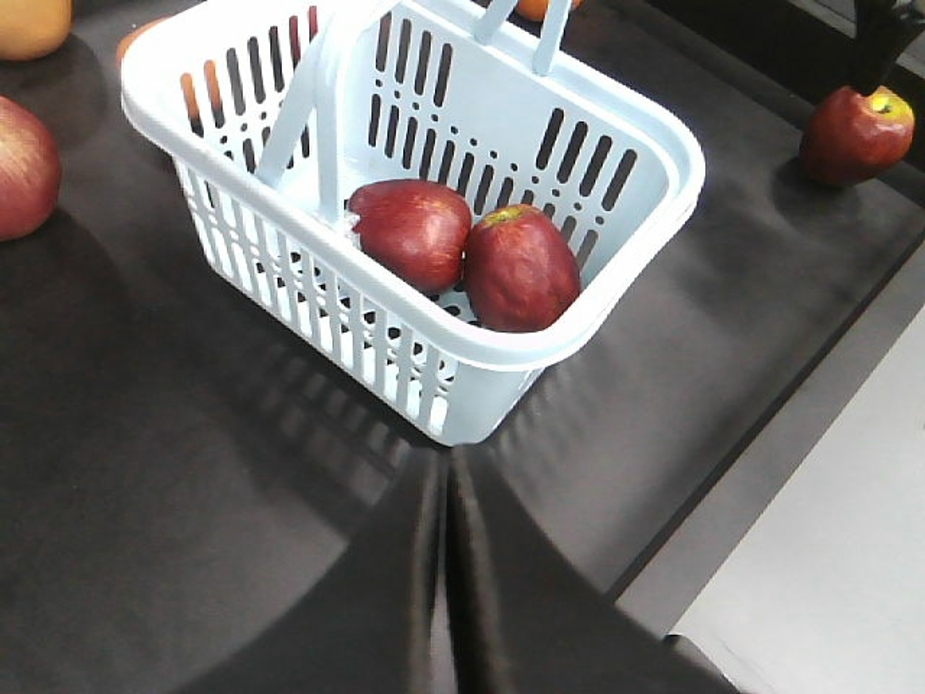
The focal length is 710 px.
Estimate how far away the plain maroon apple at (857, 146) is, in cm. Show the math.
True size ≈ 7.0 cm
Opposite edges: (857, 91), (857, 182)
Size in the image = 182 − 91 = 91 px
Depth = focal length × true size ÷ size in the image = 710 × 7.0 ÷ 91 = 54.6 cm
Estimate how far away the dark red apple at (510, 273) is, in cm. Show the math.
True size ≈ 6.7 cm
Opposite edges: (468, 294), (567, 245)
Size in the image = √((567 − 468)² + (294 − 245)²) = 110 px
Depth = focal length × true size ÷ size in the image = 710 × 6.7 ÷ 110 = 43.2 cm
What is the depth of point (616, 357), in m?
0.48
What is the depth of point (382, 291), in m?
0.30
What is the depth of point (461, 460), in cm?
11.0
